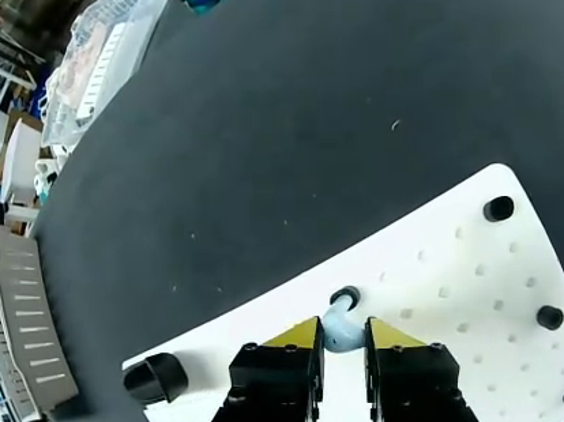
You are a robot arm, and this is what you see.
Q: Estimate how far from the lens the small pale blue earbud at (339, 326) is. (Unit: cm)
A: around 9.3 centimeters
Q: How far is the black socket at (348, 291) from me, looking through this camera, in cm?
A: around 11.8 centimeters
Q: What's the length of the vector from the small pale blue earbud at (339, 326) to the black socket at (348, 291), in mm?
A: around 28 millimeters
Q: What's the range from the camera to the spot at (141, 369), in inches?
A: around 5.8 inches
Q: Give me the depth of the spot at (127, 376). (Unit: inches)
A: around 5.8 inches
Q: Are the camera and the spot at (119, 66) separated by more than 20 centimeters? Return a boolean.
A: true
